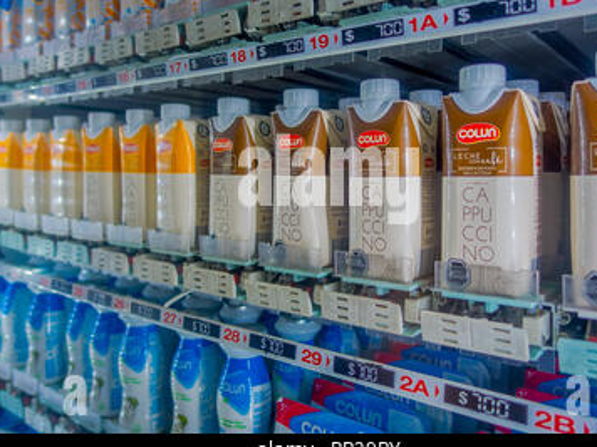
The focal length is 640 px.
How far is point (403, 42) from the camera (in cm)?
44.1
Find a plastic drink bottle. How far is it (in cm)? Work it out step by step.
Location: (145, 379)
Endpoints: (140, 320), (146, 432)
Size in pixels = √((146 − 140)² + (432 − 320)²) = 112 px
Real size ≈ 11.7 cm
Depth = focal length × real size ÷ size in pixels = 640 × 11.7 ÷ 112 = 66.9 cm
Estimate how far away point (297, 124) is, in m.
0.502
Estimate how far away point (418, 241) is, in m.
0.451
